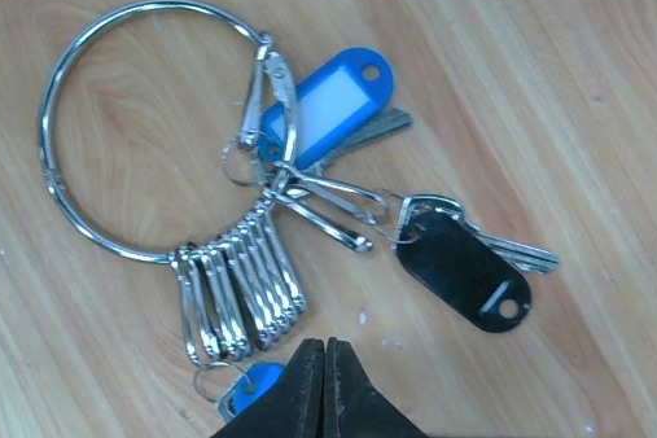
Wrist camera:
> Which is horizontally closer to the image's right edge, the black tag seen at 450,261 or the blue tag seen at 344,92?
The black tag
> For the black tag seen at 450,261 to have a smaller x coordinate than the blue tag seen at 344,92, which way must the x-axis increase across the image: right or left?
Left
